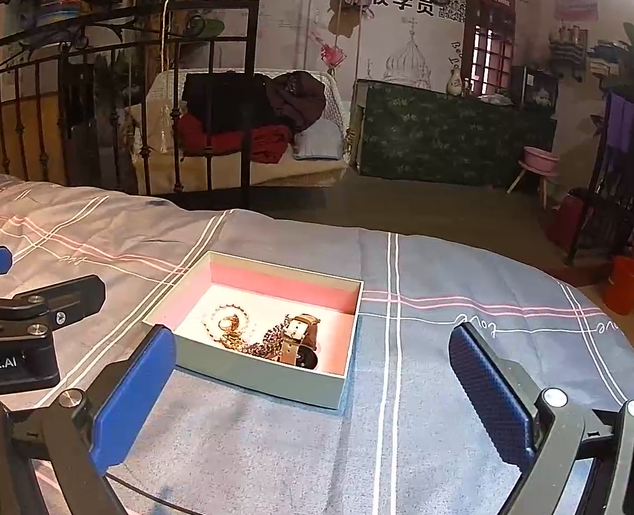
From where the picture was taken, the spot at (49, 370) is about 0.08m away.
The camera sees the spot at (480, 159) at a depth of 2.54m.
From the lens, the spot at (350, 90) is about 2.57m away.
Seen from the camera, the spot at (385, 111) lies at a depth of 2.32m.
From the lens, the spot at (308, 498) is about 0.21m away.
Seen from the camera, the spot at (353, 52) lies at a depth of 2.41m.
